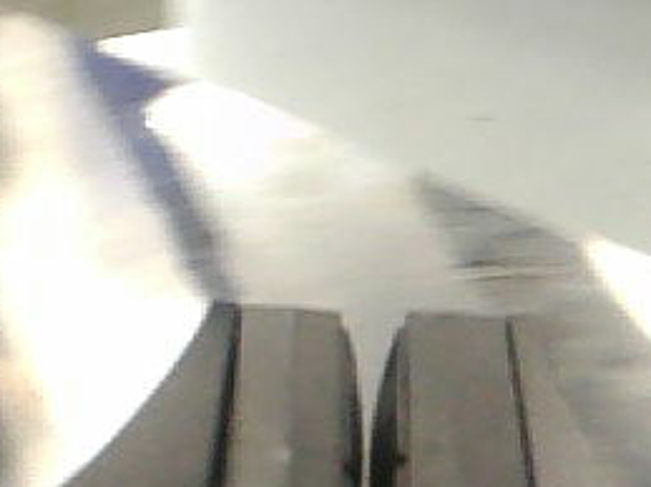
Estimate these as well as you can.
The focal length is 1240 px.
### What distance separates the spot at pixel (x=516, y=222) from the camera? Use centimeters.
That's 47.3 cm.

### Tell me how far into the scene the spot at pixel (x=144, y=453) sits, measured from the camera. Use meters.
About 0.092 m from the camera.

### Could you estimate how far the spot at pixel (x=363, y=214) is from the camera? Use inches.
The spot at pixel (x=363, y=214) sits about 19.0 in away.

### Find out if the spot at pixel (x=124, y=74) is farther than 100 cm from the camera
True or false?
False.

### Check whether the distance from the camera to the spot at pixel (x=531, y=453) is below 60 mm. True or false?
False.

